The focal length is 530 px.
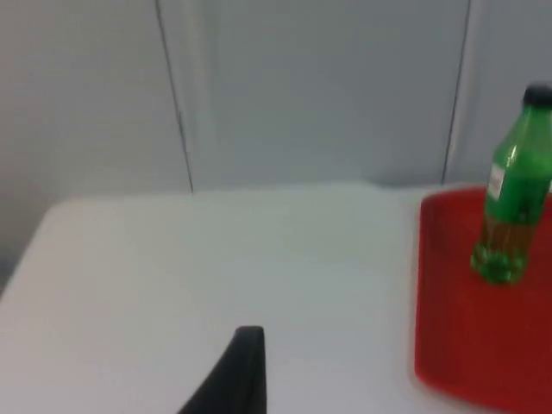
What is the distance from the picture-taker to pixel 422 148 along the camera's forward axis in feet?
2.61

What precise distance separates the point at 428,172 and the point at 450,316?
11.87 inches

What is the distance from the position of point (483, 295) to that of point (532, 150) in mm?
177

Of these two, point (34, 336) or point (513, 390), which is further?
point (34, 336)

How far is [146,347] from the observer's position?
1.840ft

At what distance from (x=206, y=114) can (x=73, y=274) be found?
27.4 centimetres

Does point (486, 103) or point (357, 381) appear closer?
point (357, 381)

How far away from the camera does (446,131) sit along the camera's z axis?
78.1cm

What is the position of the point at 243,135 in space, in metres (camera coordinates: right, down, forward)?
(-0.051, -0.116, 0.759)

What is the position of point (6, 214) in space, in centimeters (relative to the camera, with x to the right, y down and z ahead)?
(-41.6, -0.3, 81.3)

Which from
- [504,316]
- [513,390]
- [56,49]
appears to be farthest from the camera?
[56,49]

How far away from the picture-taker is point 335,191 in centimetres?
80.5

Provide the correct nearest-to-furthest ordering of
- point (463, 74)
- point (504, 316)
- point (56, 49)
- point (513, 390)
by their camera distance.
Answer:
1. point (513, 390)
2. point (504, 316)
3. point (56, 49)
4. point (463, 74)

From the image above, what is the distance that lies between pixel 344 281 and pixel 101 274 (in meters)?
0.30

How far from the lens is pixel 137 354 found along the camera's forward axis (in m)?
0.55

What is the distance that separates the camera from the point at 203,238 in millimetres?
718

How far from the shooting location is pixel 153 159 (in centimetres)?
77.1

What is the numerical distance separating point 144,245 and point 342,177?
31.4 cm

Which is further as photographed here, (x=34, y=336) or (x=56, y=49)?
(x=56, y=49)

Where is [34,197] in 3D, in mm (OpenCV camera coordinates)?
(-366, -28, 799)

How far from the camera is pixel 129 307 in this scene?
612mm

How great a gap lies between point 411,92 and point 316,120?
136mm

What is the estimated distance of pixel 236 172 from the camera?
795mm
